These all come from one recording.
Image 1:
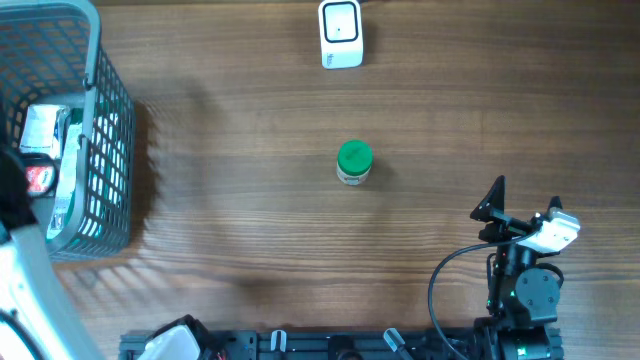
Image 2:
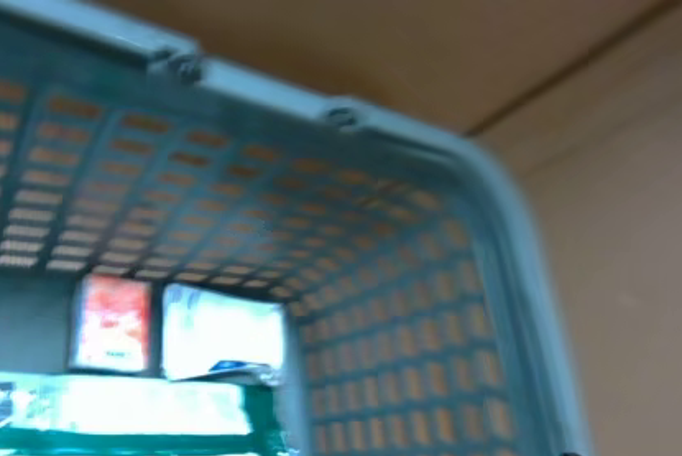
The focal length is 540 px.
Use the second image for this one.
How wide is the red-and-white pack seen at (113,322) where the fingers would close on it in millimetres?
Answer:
~62 mm
